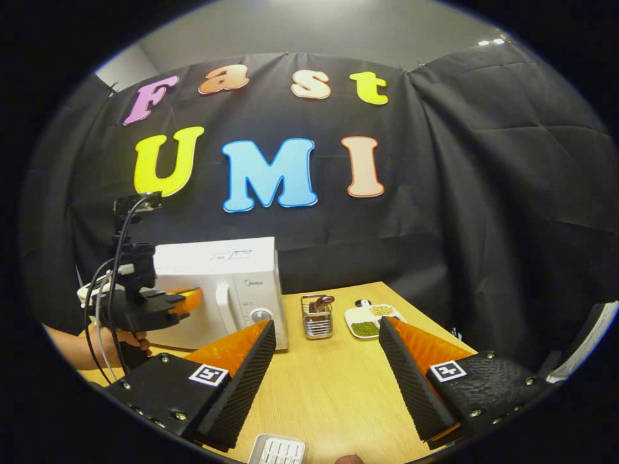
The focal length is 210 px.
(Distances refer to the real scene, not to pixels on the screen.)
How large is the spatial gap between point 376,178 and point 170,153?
85.9cm

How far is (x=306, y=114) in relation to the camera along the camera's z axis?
28.75 inches

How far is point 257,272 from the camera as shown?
1.172ft

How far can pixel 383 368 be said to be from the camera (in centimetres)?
30.9

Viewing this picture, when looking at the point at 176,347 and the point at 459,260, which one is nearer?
the point at 176,347

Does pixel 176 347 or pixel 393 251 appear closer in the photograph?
pixel 176 347

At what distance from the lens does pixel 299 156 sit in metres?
0.739

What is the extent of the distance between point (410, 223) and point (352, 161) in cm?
38.5

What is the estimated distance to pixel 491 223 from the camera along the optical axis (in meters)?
0.564

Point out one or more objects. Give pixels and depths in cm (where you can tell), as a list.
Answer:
- microwave [220, 290]: 34.2 cm
- table [330, 386]: 27.9 cm
- white tray [277, 448]

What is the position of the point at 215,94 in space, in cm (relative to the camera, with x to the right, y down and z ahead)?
(-43.0, -68.3, 64.1)

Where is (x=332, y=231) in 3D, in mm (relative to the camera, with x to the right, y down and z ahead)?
(86, -4, 774)

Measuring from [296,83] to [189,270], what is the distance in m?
0.935

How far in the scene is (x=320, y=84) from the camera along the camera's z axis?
2.383 ft

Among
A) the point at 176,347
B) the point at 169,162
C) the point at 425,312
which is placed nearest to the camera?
the point at 176,347

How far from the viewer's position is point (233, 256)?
449mm

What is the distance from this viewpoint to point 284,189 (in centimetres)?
73.7

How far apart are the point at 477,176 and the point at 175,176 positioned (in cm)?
118.1
